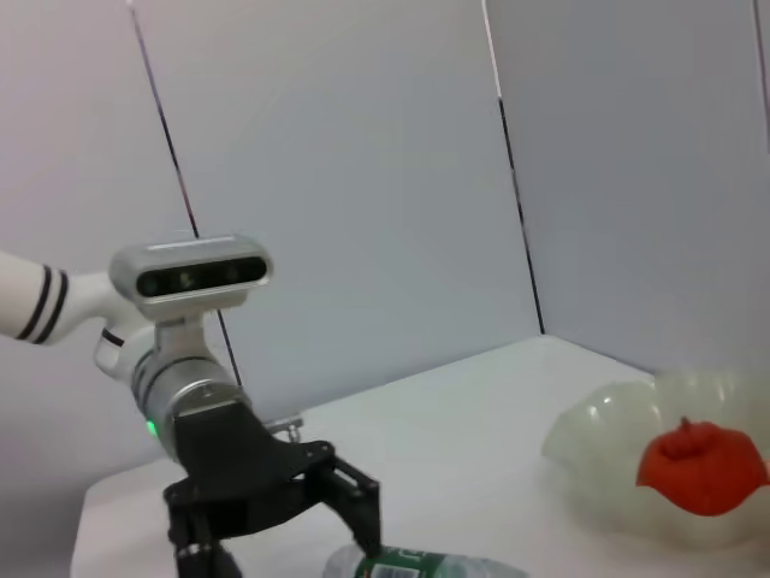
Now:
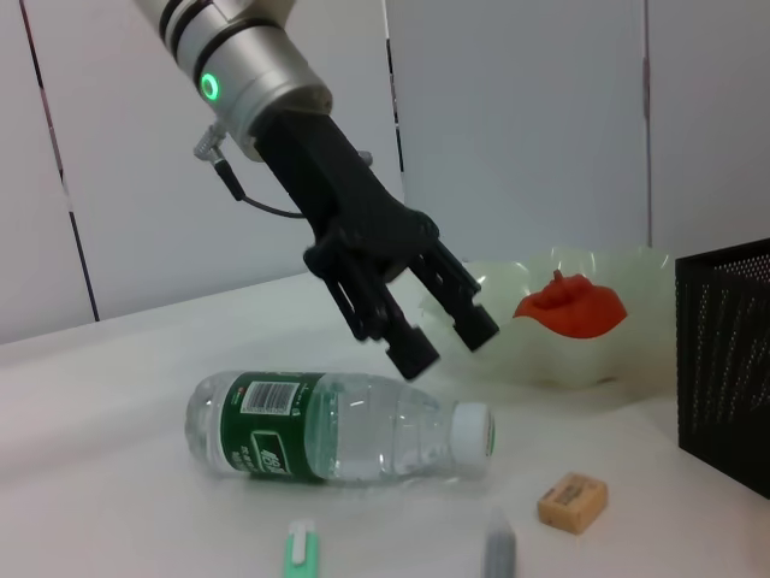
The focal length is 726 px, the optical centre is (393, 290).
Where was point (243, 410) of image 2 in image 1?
out of view
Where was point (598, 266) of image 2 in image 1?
[734, 389]
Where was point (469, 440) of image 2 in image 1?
out of view
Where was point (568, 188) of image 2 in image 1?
[698, 294]
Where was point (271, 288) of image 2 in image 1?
[402, 387]
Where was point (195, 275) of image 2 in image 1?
[332, 375]
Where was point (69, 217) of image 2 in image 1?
[218, 334]
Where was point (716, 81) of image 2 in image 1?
out of view
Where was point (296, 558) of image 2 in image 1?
out of view
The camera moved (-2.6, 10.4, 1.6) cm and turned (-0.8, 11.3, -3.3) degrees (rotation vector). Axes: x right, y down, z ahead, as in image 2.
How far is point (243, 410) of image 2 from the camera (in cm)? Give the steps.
Match in image 1: out of view, so can't triangulate
Estimated depth ≈ 41.1 cm
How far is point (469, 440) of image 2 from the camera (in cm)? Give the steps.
Match in image 1: out of view, so can't triangulate
Estimated depth ≈ 38.7 cm
